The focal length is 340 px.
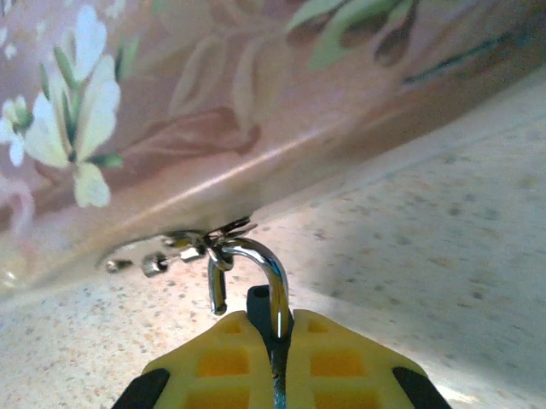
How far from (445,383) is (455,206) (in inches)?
2.31

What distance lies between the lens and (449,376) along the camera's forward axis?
0.109m

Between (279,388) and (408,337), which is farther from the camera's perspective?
(408,337)

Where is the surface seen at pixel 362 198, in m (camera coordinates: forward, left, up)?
(0.119, -0.031, 0.004)

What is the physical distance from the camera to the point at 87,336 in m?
0.187

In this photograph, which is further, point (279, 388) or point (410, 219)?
point (410, 219)

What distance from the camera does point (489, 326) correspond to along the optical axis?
0.103 metres

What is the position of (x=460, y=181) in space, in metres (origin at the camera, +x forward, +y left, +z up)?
(0.106, -0.059, 0.009)

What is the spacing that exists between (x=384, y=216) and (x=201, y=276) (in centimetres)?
8.4

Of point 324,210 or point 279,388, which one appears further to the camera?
point 324,210

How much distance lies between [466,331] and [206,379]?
0.286 feet

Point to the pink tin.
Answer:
[257, 102]

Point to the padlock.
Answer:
(277, 294)

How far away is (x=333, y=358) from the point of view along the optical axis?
0.235 ft

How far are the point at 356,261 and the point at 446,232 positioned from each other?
3.1cm

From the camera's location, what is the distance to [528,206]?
0.322 ft

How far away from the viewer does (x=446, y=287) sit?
4.26 inches

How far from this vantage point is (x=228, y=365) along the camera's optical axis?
72mm

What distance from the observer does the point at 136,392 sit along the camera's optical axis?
0.057 meters
